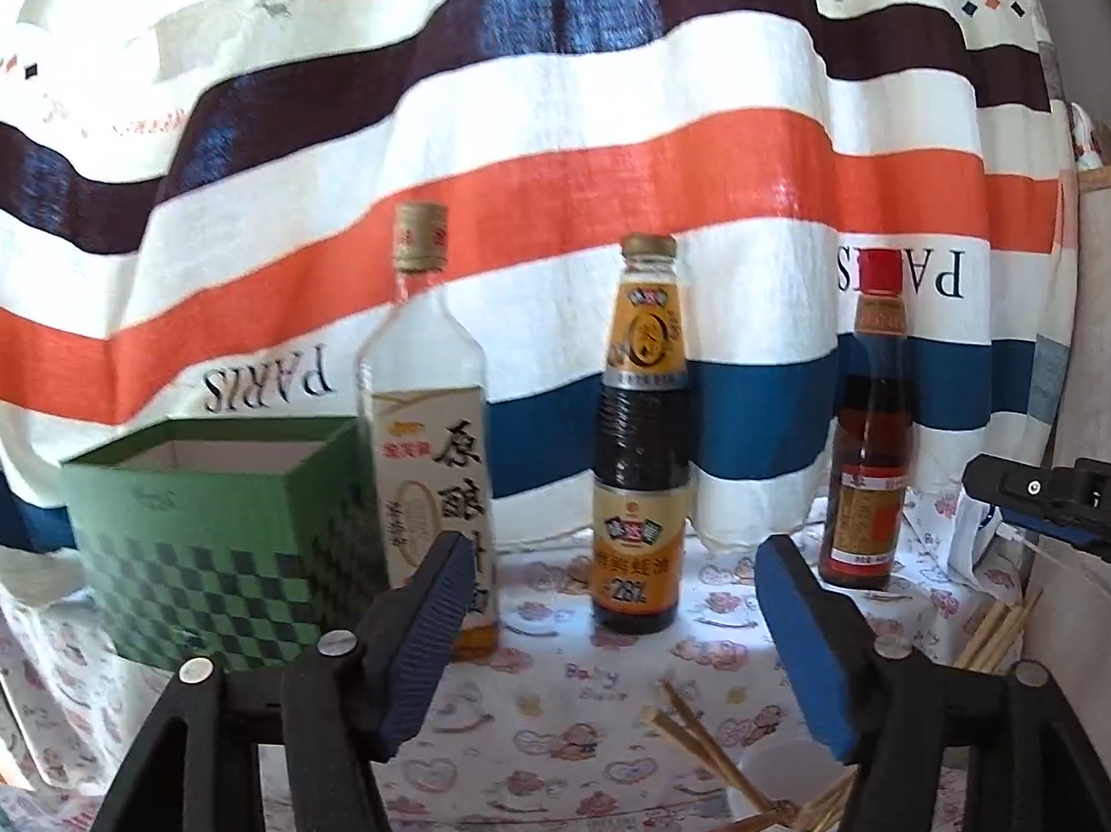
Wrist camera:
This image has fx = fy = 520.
(1) With 12 o'clock as straight ahead, which is closer to the direction of the white cup for a viewer in front of the camera looking back at it: 3 o'clock or 9 o'clock?
Solution: 9 o'clock
(2) Once the picture is rotated 180 degrees, which would have the smaller top-origin y pixel value, the white cup or the dark oyster-sauce bottle @ <643, 449>?
Solution: the white cup
(3) If the camera panned left, would the white cup's distance from the centre of the view grow?
Solution: yes
(4) When a scanner sweeps this picture from top to bottom, does it reach the white cup later than the dark oyster-sauce bottle @ <643, 449>?
Solution: yes
(5) If this image were projected onto a thin translucent screen, which side of the red-capped bottle @ <868, 449> would the dark oyster-sauce bottle @ <643, 449> seem to be on, left or right, to someone standing behind the screen?
Solution: right
